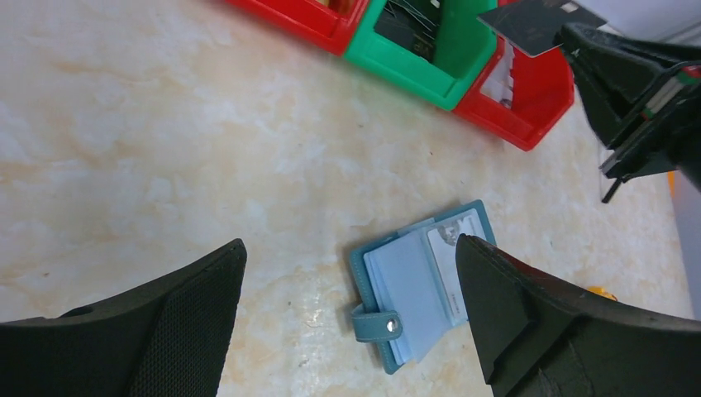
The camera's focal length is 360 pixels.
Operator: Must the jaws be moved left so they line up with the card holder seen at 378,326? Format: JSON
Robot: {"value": false}
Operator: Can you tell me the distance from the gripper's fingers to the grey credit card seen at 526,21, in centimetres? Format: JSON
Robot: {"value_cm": 20.6}
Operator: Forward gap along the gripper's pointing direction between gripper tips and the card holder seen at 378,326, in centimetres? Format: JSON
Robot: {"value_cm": 1.9}
